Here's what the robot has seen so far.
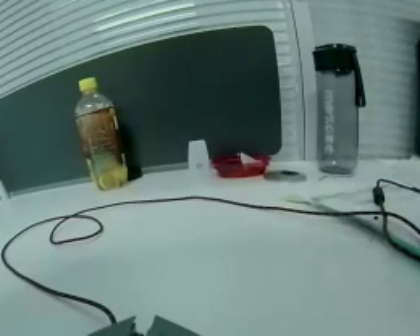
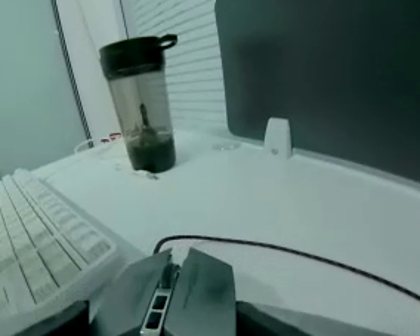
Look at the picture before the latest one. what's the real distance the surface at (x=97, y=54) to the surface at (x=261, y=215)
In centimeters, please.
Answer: 46.2 centimetres.
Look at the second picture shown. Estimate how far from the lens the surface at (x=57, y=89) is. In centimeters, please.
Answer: 123.2 centimetres.
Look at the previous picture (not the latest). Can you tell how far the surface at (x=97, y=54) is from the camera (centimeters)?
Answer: 49.7 centimetres.
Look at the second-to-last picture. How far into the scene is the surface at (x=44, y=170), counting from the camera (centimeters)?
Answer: 51.4 centimetres.
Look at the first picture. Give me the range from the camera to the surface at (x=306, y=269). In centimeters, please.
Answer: 19.1 centimetres.
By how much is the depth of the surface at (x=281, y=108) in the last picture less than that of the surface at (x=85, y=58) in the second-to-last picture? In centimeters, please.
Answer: 16.0 centimetres.
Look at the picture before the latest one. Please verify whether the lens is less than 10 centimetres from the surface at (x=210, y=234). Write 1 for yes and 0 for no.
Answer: 0
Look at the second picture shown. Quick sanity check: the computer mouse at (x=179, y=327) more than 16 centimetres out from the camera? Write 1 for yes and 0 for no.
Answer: 0
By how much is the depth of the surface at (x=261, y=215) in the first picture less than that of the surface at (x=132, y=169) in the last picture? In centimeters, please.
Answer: 6.5 centimetres.
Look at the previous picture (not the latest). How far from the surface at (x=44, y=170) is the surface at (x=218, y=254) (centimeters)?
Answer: 51.0 centimetres.
